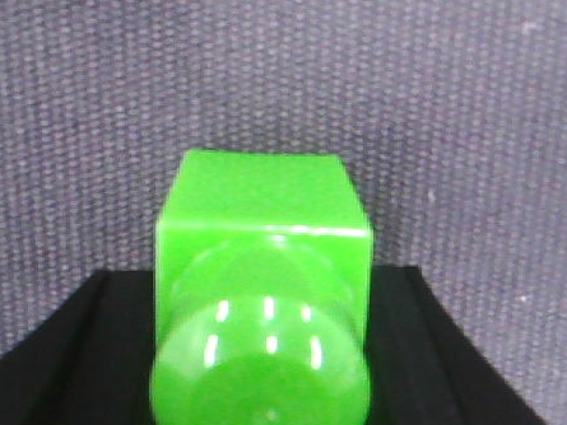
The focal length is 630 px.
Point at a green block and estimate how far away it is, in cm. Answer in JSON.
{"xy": [264, 236], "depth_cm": 8.7}
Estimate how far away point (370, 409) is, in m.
0.082
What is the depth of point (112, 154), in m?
0.118
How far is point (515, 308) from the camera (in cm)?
12.6
